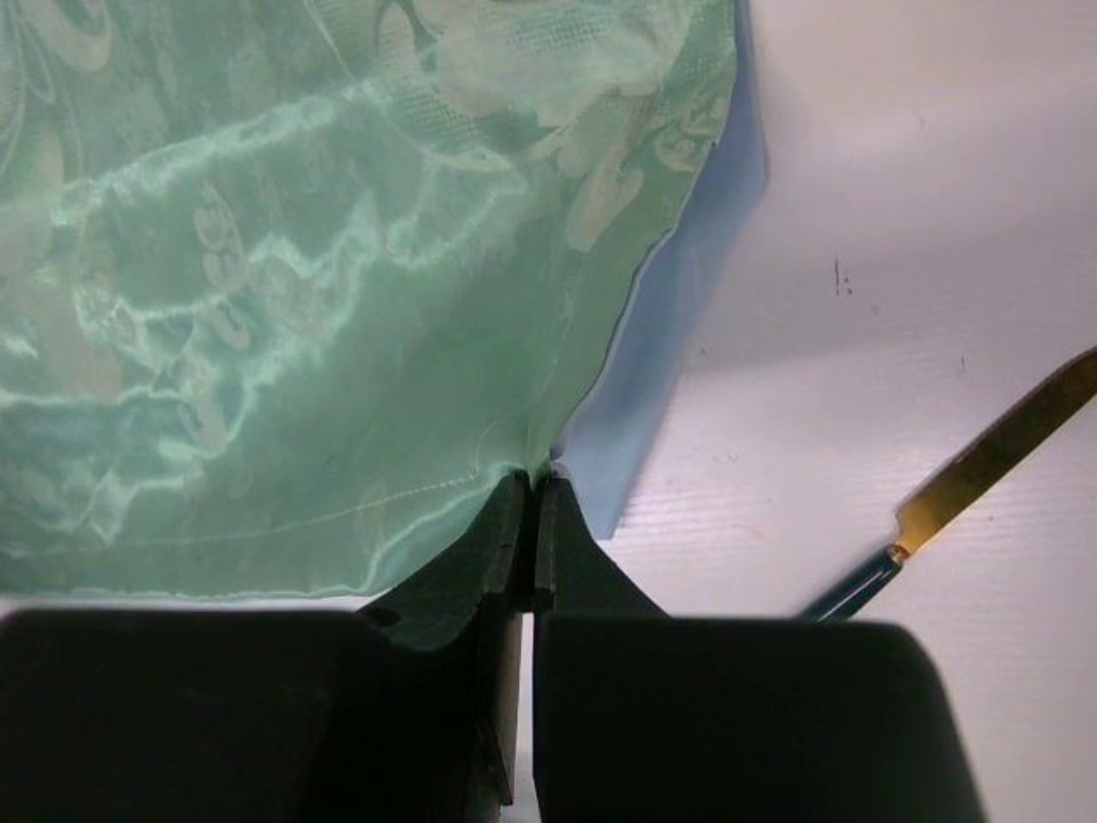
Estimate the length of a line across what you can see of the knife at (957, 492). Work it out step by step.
Actual size: about 1.8 cm
Opposite edges: (938, 471), (968, 504)
Size in the image = sqrt((968 - 938)^2 + (504 - 471)^2) = 45 px
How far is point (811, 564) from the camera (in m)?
0.285
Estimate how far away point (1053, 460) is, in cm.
24.4
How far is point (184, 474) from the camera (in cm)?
37.3
